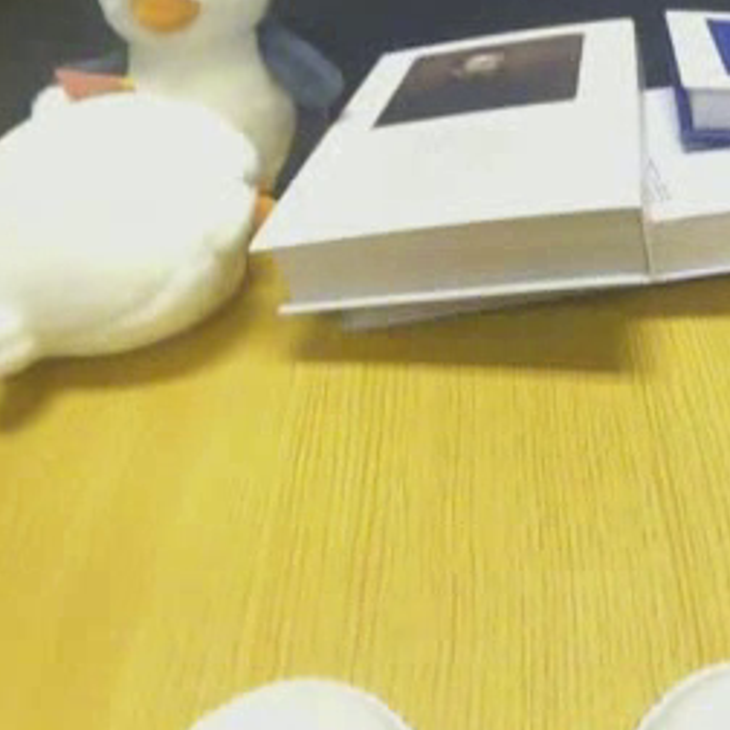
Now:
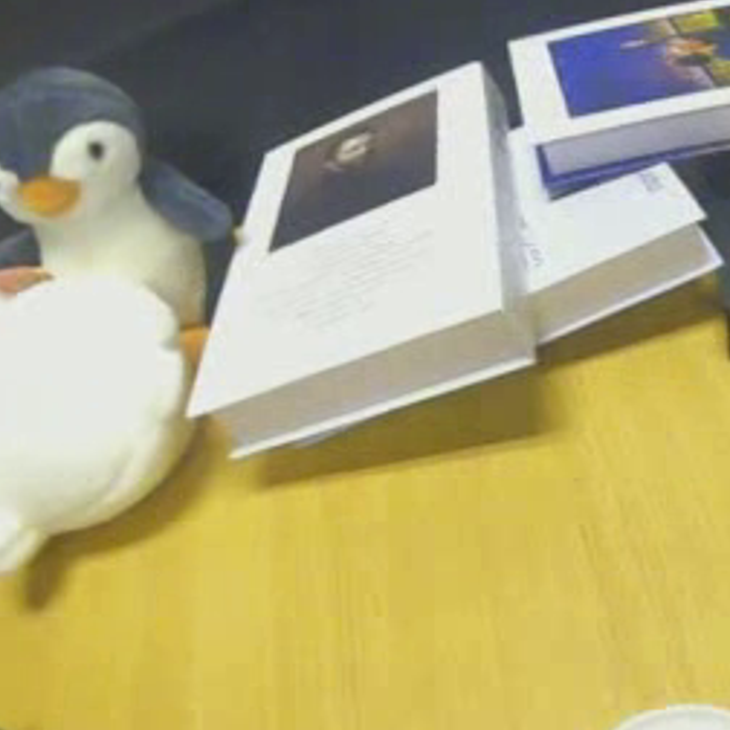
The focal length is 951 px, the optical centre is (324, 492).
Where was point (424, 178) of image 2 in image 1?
[561, 93]
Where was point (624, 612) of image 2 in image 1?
[687, 561]
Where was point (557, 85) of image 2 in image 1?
[714, 51]
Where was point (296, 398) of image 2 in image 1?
[379, 255]
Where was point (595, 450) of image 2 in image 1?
[678, 402]
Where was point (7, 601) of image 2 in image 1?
out of view
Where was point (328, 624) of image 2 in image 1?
[338, 509]
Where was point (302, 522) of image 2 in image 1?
[335, 404]
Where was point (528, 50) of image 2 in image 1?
[686, 21]
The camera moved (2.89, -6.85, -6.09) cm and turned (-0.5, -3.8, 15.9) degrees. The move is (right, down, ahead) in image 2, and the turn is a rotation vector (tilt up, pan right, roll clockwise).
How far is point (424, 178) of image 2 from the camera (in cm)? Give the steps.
In image 1: (561, 93)
Lens distortion: too large to triangulate
Estimated depth ≈ 49.0 cm
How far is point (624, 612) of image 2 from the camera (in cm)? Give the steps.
In image 1: (687, 561)
Lens distortion: too large to triangulate
Estimated depth ≈ 36.5 cm
